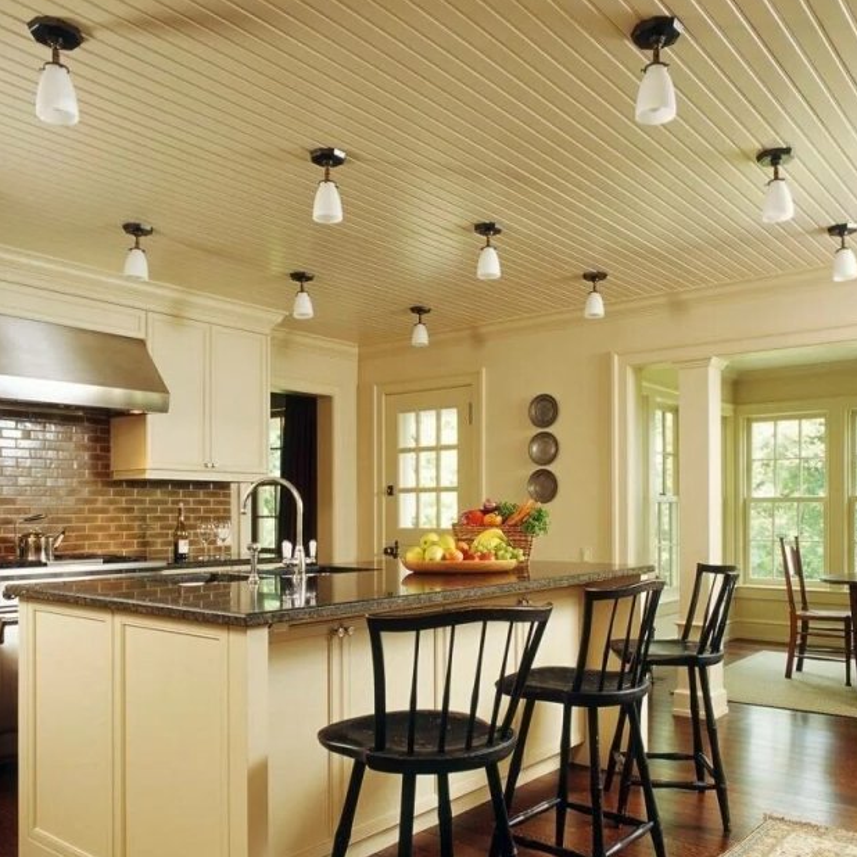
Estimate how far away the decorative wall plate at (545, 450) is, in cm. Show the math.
Edges: (544, 431), (544, 466)
Actual span: about 23.6 cm
Span in pixels = 466 - 431 = 35 px
Focal length: about 860 px
Depth = focal length * actual span / span in pixels = 860 * 23.6 / 35 = 579.9 cm
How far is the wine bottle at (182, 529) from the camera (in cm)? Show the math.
Edges: (181, 503), (180, 563)
Actual span: about 37.0 cm
Span in pixels = sqrt((181 - 180)^2 + (563 - 503)^2) = 60 px
Depth = focal length * actual span / span in pixels = 860 * 37.0 / 60 = 530.3 cm
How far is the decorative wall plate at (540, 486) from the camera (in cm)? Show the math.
Edges: (542, 468), (542, 504)
Actual span: about 23.9 cm
Span in pixels = 504 - 468 = 36 px
Depth = focal length * actual span / span in pixels = 860 * 23.9 / 36 = 570.9 cm
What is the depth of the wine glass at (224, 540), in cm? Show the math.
Edges: (223, 521), (226, 558)
Actual span: about 24.5 cm
Span in pixels = sqrt((226 - 223)^2 + (558 - 521)^2) = 37 px
Depth = focal length * actual span / span in pixels = 860 * 24.5 / 37 = 569.5 cm
